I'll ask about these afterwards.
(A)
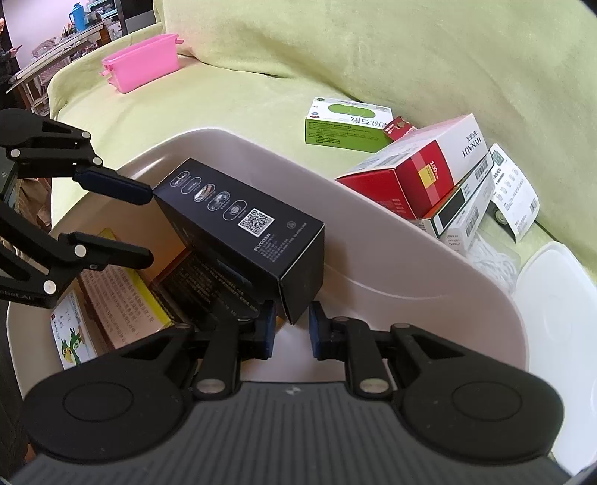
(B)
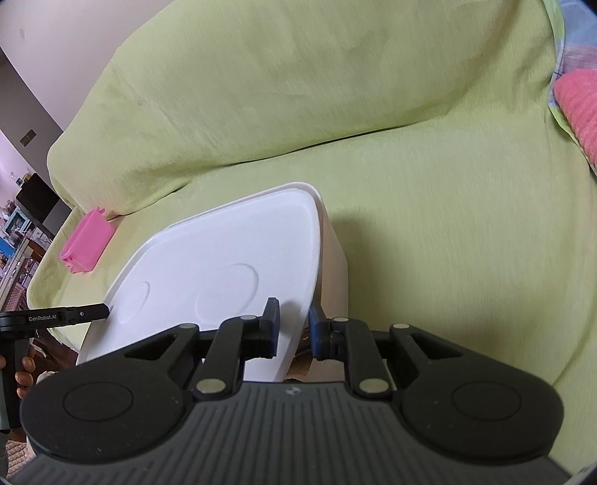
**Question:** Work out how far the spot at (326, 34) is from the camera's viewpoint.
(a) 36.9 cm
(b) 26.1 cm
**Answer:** a

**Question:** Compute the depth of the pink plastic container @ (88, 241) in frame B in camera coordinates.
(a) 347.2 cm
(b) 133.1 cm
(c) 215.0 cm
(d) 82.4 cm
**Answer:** d

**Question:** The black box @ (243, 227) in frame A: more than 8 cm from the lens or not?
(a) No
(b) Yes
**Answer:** b

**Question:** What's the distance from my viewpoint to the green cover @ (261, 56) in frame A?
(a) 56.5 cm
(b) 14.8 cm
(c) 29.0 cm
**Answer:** a

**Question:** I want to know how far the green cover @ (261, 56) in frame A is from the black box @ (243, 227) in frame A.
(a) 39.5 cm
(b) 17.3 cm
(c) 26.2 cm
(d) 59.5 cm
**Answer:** d

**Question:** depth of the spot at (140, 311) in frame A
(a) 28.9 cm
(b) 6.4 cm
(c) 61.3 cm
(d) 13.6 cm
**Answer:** d

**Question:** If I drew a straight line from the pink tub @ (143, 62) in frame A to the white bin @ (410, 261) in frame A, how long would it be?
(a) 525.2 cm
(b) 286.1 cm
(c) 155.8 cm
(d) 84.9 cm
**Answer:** d

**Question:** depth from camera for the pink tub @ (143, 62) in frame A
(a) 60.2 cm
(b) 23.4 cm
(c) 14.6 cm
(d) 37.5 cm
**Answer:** a

